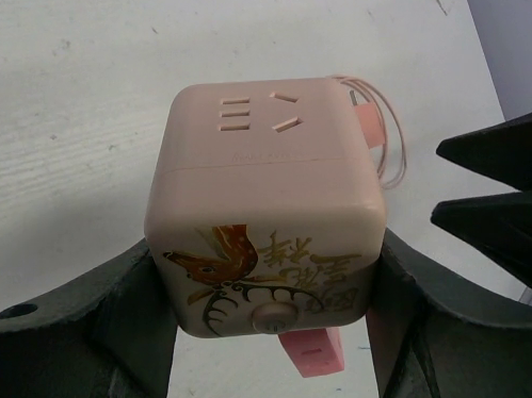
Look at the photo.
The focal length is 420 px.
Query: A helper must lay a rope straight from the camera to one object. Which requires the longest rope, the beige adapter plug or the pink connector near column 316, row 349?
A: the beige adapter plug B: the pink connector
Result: B
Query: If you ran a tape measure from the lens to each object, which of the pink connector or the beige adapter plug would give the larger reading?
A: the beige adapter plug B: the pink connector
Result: B
